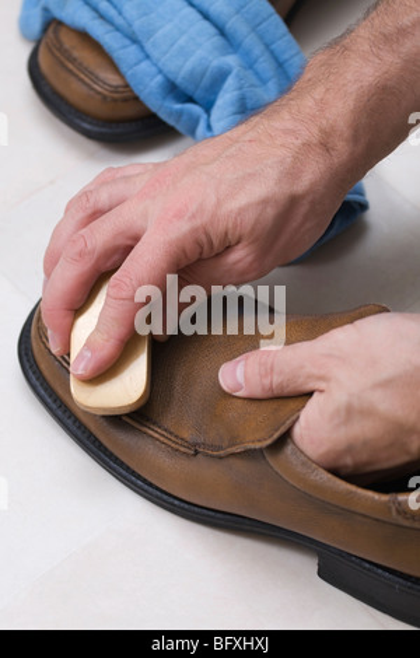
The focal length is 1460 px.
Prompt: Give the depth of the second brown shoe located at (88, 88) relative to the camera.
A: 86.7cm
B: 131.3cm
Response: A

